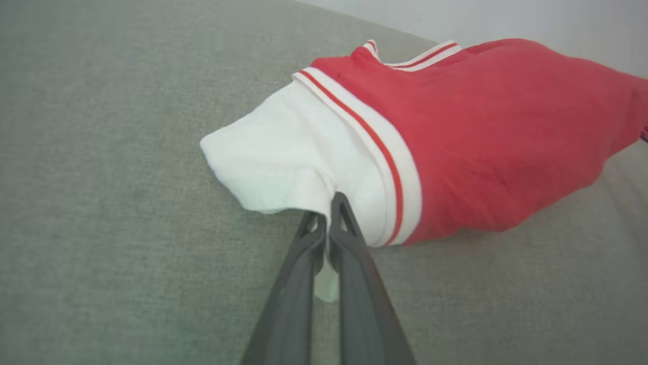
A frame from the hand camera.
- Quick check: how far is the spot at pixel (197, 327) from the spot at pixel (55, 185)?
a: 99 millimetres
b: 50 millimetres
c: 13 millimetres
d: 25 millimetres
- a
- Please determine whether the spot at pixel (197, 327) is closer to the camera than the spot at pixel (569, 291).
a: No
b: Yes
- b
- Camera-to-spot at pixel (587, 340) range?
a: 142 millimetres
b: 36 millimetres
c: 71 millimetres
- a
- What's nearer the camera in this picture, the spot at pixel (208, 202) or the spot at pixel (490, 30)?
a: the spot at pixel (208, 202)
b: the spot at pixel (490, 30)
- a
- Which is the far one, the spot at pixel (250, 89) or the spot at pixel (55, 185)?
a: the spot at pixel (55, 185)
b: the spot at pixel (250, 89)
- b
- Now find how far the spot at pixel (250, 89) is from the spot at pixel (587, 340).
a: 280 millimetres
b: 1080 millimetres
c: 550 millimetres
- a
